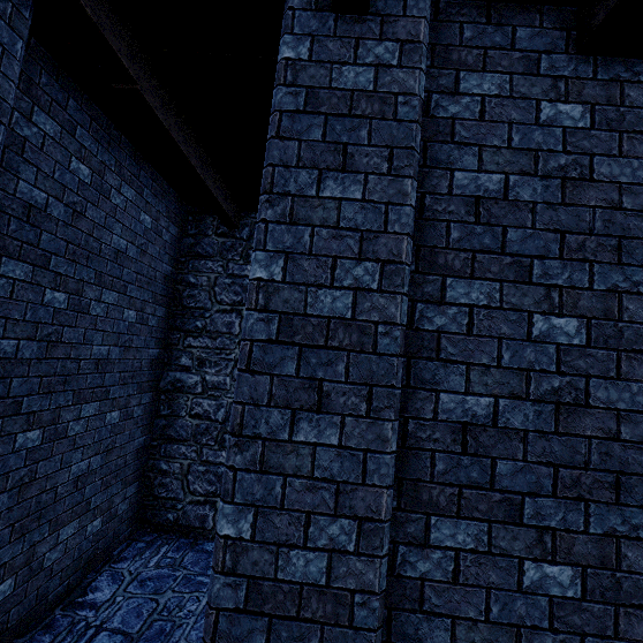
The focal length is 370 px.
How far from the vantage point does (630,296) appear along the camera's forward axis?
2.40 metres

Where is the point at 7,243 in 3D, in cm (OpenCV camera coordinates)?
(-289, -72, 336)

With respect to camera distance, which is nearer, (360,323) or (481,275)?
(360,323)

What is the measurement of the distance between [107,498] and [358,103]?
6113 mm

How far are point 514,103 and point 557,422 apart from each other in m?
2.17

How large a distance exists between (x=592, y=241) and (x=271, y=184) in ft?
7.04

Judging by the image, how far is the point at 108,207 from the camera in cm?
475

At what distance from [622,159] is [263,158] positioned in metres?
4.04

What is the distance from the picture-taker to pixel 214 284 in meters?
6.96

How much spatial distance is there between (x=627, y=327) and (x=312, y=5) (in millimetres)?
2973

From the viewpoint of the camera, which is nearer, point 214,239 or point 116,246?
point 116,246

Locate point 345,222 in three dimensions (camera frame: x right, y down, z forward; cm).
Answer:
(15, -62, 229)

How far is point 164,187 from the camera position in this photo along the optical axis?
613cm

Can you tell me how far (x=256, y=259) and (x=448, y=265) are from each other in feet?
4.14

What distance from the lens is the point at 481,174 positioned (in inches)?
98.8

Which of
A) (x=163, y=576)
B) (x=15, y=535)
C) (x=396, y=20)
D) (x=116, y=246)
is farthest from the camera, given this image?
(x=163, y=576)

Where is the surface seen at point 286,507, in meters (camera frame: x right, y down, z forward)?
(-0.20, 1.06, 2.12)

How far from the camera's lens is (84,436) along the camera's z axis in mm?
4778

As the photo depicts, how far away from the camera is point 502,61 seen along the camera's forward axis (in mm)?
2595

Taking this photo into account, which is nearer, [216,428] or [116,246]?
[116,246]

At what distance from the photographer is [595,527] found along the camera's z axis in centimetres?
226

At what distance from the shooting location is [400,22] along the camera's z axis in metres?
2.43

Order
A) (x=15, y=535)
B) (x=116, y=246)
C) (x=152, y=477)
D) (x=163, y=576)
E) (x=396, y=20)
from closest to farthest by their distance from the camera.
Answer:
(x=396, y=20), (x=15, y=535), (x=116, y=246), (x=163, y=576), (x=152, y=477)
